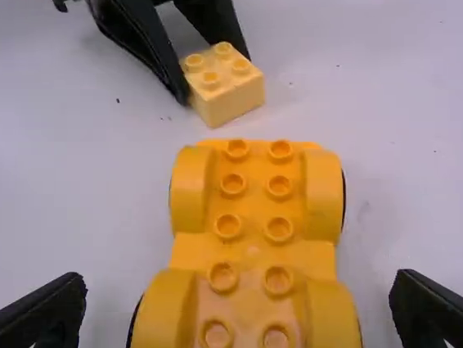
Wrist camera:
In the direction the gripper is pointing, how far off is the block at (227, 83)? About 0.084 metres.
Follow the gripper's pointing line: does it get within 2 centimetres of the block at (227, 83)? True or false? False.
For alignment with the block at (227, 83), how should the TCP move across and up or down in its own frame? 0.006 metres to the left, 0.044 metres up.
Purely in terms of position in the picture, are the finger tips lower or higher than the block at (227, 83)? Lower.
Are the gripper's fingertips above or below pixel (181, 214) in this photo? Below.
